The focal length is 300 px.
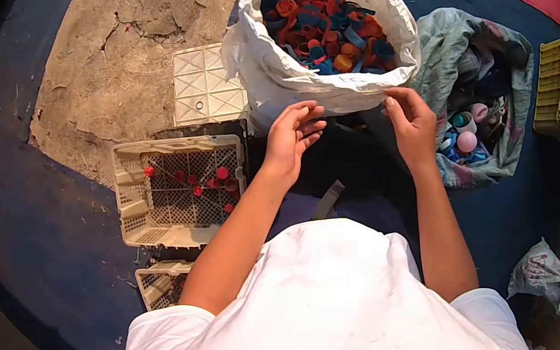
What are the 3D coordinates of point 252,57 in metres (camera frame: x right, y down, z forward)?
(-0.058, -0.231, 0.556)

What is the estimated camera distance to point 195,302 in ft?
1.37

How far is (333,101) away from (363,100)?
59mm

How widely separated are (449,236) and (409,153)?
146 millimetres

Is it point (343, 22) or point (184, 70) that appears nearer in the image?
point (343, 22)

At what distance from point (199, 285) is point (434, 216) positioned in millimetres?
373

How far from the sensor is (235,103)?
1.15 meters

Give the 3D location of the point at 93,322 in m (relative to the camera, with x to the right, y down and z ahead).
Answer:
(-1.590, 1.318, 1.928)

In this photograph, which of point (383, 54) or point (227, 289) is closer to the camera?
point (227, 289)

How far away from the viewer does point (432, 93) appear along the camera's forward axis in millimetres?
657

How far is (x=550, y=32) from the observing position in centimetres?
128.1

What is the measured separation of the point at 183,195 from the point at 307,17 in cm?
77.1

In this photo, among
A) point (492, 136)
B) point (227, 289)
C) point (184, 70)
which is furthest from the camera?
point (184, 70)

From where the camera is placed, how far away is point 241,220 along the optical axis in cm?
44.3

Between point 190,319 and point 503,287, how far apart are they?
2101 millimetres

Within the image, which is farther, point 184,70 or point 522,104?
point 184,70

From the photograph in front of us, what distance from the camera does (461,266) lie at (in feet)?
1.24

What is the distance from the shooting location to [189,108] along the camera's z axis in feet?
3.83

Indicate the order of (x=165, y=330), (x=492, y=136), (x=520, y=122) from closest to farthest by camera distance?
1. (x=165, y=330)
2. (x=520, y=122)
3. (x=492, y=136)

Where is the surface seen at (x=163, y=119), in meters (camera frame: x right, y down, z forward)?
(-0.639, -0.283, 1.507)

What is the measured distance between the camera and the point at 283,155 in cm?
44.7

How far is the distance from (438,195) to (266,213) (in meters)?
0.27

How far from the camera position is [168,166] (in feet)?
3.52
